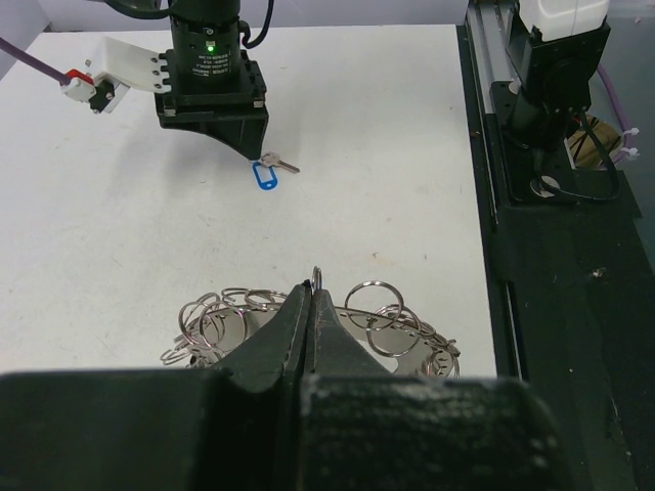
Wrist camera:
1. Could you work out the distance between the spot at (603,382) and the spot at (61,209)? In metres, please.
It's about 0.580 m.
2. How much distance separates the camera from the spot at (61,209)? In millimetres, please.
Roughly 470 mm from the viewpoint.
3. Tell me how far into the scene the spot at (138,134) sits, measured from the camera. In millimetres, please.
It's roughly 530 mm from the lens.
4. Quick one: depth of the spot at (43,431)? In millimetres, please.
Close to 31 mm.
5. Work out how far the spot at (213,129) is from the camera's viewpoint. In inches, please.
The depth is 15.6 in.
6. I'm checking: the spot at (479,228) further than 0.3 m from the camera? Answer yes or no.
yes
